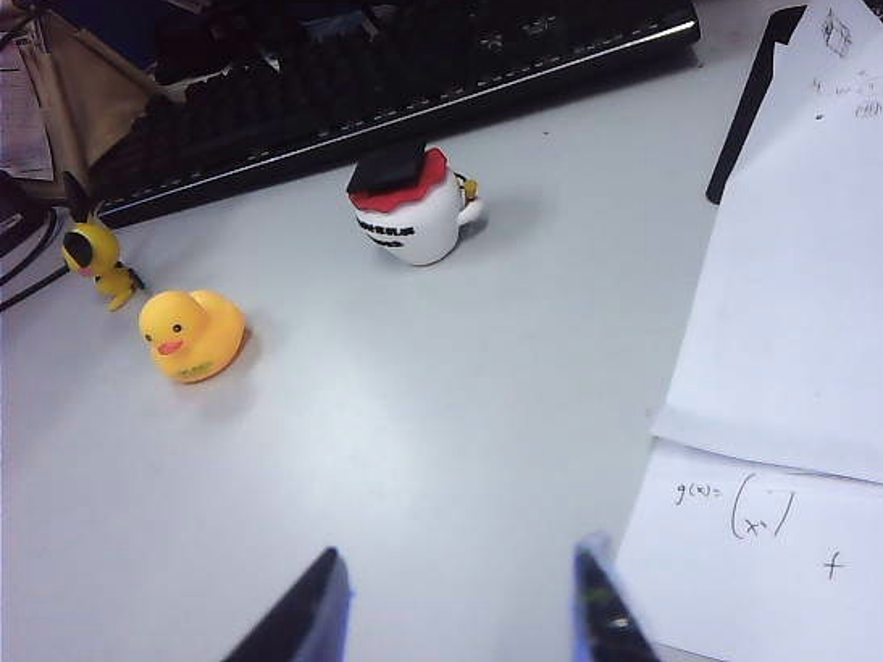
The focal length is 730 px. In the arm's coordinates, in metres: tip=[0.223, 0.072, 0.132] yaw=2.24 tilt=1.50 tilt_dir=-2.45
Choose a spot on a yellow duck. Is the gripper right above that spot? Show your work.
Yellow duck: at (191, 335)
Going straight down, the gripper lands: below the image
Offset right in the image ≈ -0.186 m
Offset up in the image ≈ 0.203 m
Image right, in the arm's axes = (cos(yaw), sin(yaw)) = (cos(2.24), sin(2.24)) = (-0.620, 0.784)
Image up, in the arm's axes = (-sin(yaw), cos(yaw)) = (-0.784, -0.620)
Move = offset right × image right + offset up × image up = -0.186 × (-0.620, 0.784) + 0.203 × (-0.784, -0.620) = (-0.044, -0.272) m
New position = tip + move = (0.223, 0.072) + (-0.044, -0.272) = (0.179, -0.200) m
Length of the move = √((-0.044)² + (-0.272)²) = 0.276 m
Lined up (within 0.02 m)? 0.276 ≥ 0.02, so no
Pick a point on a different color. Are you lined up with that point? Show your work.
Different color: at (405, 207)
Going straight down, the gripper lands: below the image
Offset right in the image ≈ -0.077 m
Offset up in the image ≈ 0.241 m
Image right, in the arm's axes = (cos(yaw), sin(yaw)) = (cos(2.24), sin(2.24)) = (-0.620, 0.784)
Image up, in the arm's axes = (-sin(yaw), cos(yaw)) = (-0.784, -0.620)
Move = offset right × image right + offset up × image up = -0.077 × (-0.620, 0.784) + 0.241 × (-0.784, -0.620) = (-0.141, -0.210) m
New position = tip + move = (0.223, 0.072) + (-0.141, -0.210) = (0.082, -0.138) m
Length of the move = √((-0.141)² + (-0.210)²) = 0.253 m
Lined up (within 0.02 m)? 0.253 ≥ 0.02, so no
